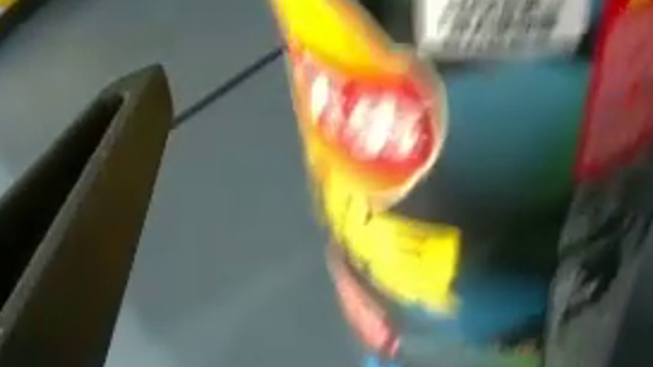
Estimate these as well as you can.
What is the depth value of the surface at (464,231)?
111 mm
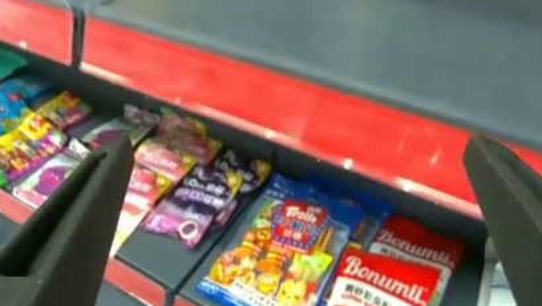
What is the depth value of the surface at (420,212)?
710 mm
